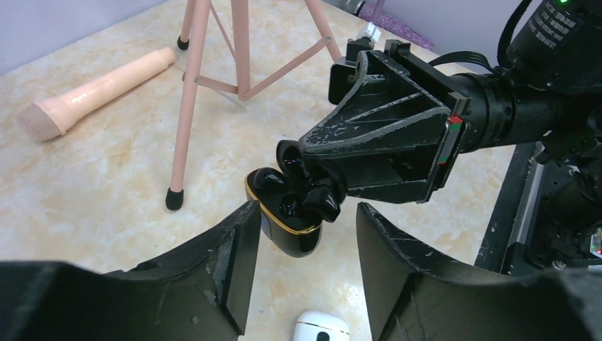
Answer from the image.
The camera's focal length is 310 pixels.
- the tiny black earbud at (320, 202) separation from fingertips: 1 cm
